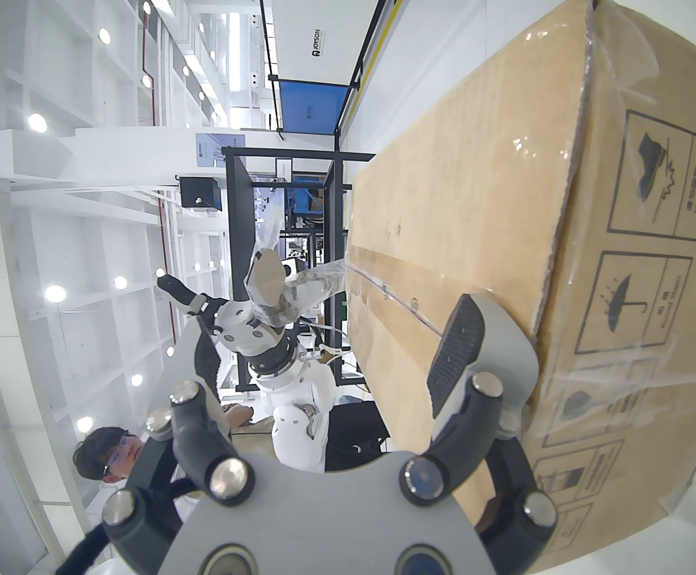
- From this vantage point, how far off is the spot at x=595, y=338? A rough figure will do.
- ~0.08 m.
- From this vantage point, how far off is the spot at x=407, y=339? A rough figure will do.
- ~0.18 m.
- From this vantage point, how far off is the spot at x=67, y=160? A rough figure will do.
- ~2.75 m.
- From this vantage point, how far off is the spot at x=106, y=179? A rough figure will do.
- ~2.91 m.
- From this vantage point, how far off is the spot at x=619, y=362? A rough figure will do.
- ~0.08 m.
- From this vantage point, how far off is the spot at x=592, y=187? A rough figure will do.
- ~0.07 m.
